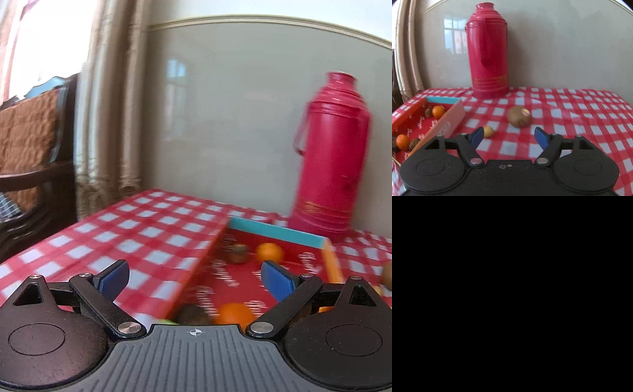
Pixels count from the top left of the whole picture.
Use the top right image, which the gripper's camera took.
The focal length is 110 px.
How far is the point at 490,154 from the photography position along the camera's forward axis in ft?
0.638

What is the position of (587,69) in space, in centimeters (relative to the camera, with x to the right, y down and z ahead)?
(35.2, -15.1, 40.9)

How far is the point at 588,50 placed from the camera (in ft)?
1.212

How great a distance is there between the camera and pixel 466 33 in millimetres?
314

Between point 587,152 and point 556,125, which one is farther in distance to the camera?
point 556,125

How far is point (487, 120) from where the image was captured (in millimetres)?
286

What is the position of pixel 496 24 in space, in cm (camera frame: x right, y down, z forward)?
(-4.5, -24.2, 28.4)

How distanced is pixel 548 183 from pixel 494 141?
0.645ft

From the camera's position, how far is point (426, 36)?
0.449 metres

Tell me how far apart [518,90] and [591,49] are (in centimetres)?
39.2

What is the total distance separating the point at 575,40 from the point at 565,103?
284 mm

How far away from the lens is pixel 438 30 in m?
0.430

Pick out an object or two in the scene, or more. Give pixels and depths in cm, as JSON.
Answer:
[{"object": "red box", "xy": [419, 125], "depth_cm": 25.4}, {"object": "orange", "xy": [438, 111], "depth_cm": 27.6}, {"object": "small yellow fruit", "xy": [488, 131], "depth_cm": 22.4}, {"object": "small kiwi", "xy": [428, 112], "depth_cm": 28.5}, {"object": "red thermos", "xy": [487, 49], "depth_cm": 30.3}, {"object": "brown kiwi", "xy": [518, 116], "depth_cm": 24.2}]

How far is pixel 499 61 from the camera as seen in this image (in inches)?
13.80

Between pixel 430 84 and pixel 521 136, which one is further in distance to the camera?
pixel 430 84

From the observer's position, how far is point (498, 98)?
0.397 meters

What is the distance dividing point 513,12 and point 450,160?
1.693ft

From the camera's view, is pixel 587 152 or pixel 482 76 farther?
pixel 482 76
